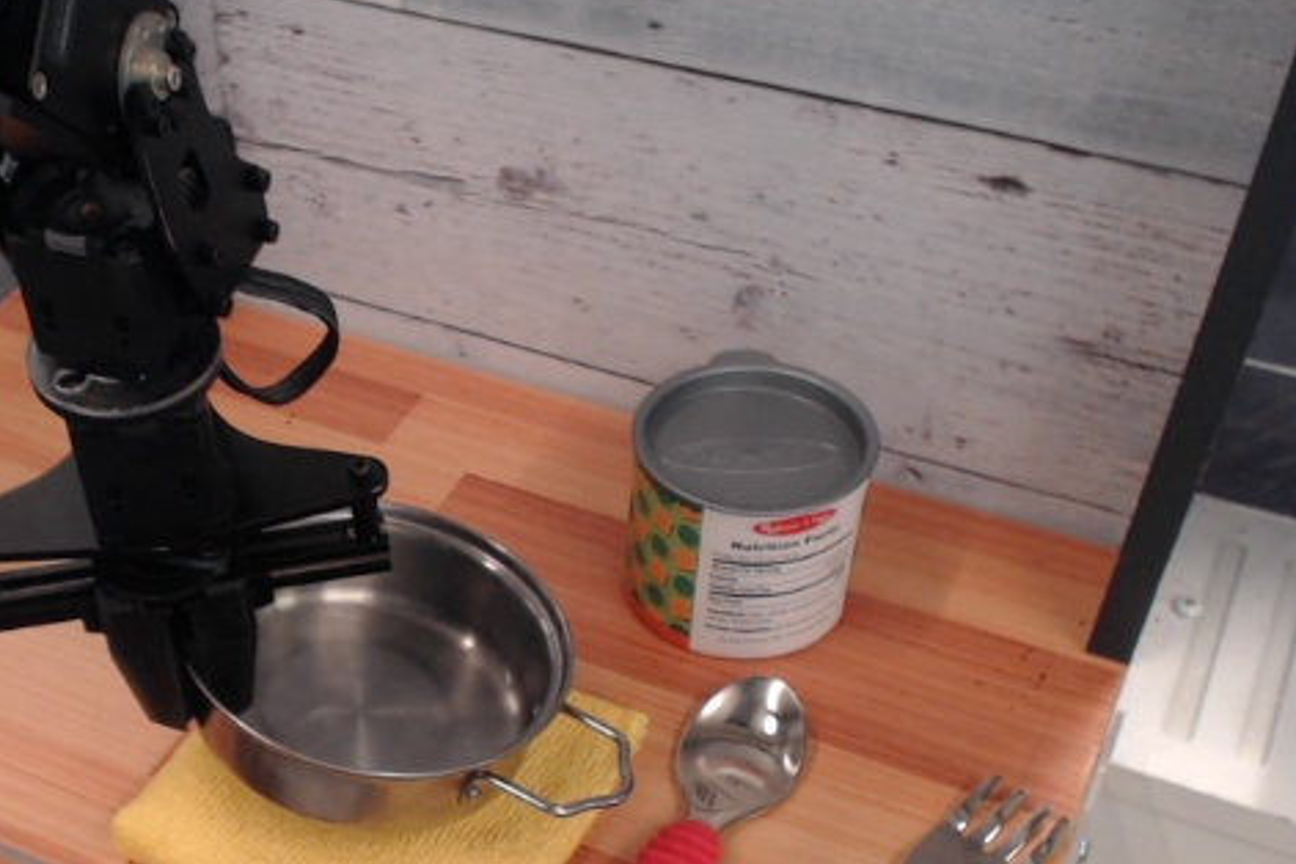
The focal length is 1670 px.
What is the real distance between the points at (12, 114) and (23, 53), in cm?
0.9
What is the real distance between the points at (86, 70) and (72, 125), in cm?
0.9
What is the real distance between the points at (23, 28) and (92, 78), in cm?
1.9
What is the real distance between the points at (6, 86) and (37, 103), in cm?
0.9
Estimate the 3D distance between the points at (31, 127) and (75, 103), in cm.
0.8
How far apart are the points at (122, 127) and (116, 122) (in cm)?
0.3
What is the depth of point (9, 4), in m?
0.258
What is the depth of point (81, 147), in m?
0.282
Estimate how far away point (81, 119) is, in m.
0.276
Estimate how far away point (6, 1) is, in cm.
25.9
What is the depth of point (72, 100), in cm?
27.1
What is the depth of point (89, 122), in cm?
27.9
